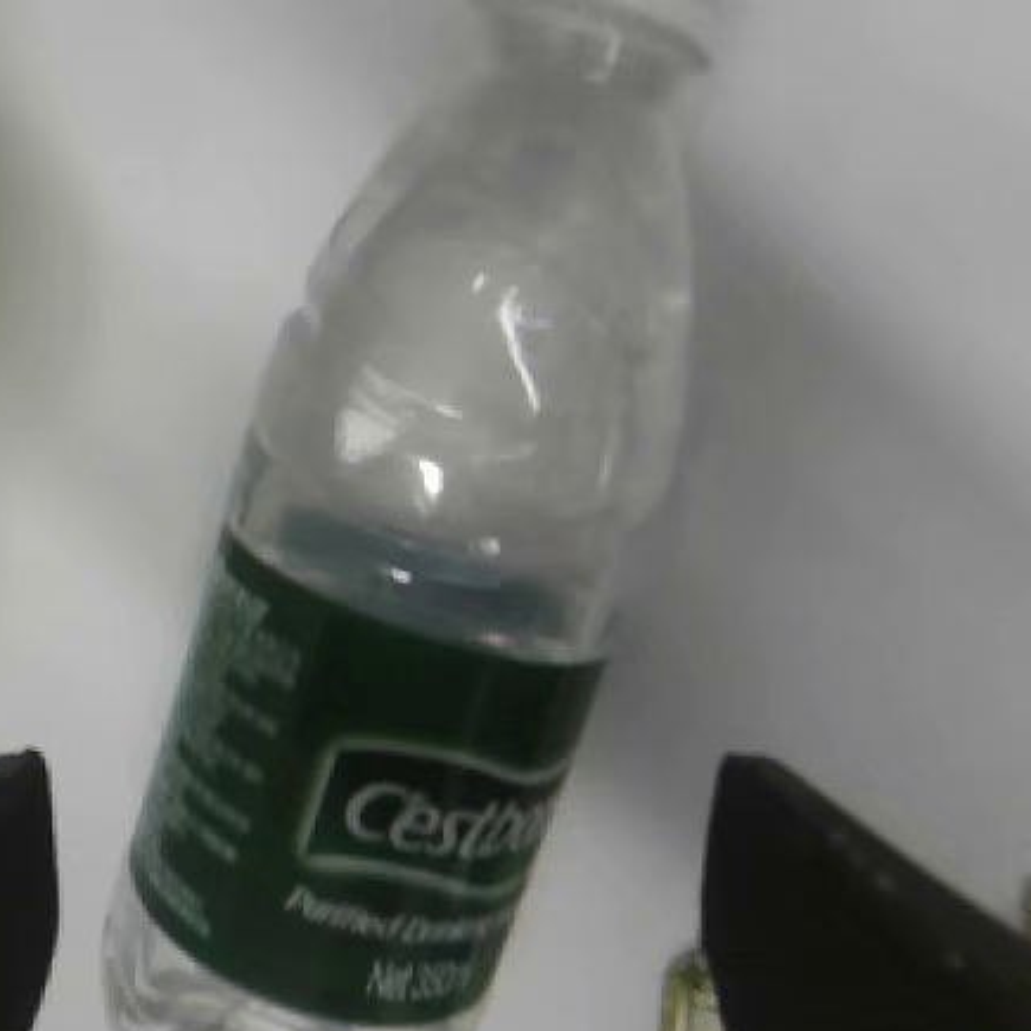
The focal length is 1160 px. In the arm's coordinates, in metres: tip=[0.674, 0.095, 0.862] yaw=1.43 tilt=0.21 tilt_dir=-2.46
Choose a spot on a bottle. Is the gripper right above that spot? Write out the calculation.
Bottle: pixel (460, 449)
Going straight down, the gripper lands at: (397, 741)
Offset right in the image: about 0.005 m
Offset up in the image: about 0.031 m
Image right, in the arm's axes = (cos(yaw), sin(yaw)) = (cos(1.43), sin(1.43)) = (0.140, 0.990)
Image up, in the arm's axes = (-sin(yaw), cos(yaw)) = (-0.990, 0.140)
Move = offset right * image right + offset up * image up = 0.005 * (0.140, 0.990) + 0.031 * (-0.990, 0.140) = (-0.030, 0.009) m
Goal = tip + move = (0.674, 0.095) + (-0.030, 0.009) = (0.644, 0.104) m
Distance to move = sqrt((-0.030)^2 + 0.009^2) = 0.031 m
Lined up (within 0.02 m)? 0.031 >= 0.02, so no
